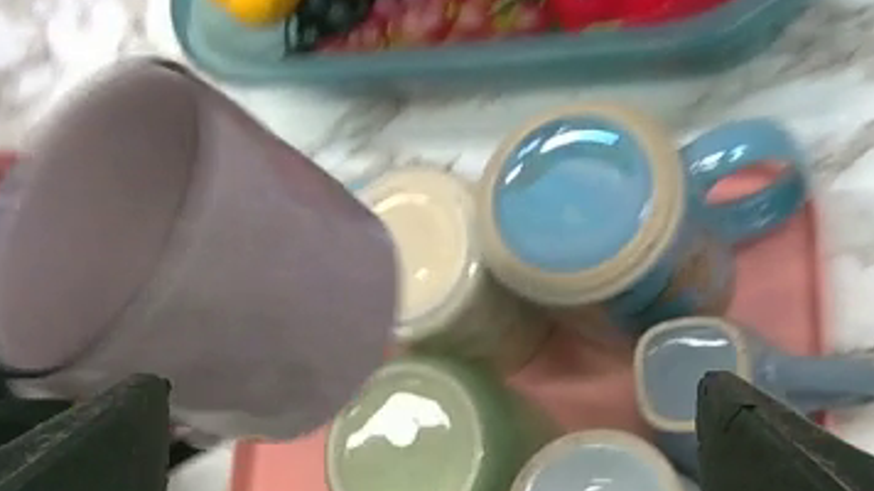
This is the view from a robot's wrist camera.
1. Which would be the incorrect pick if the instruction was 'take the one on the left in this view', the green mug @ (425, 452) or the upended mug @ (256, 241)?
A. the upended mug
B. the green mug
B
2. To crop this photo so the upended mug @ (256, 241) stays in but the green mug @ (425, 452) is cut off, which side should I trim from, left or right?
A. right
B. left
A
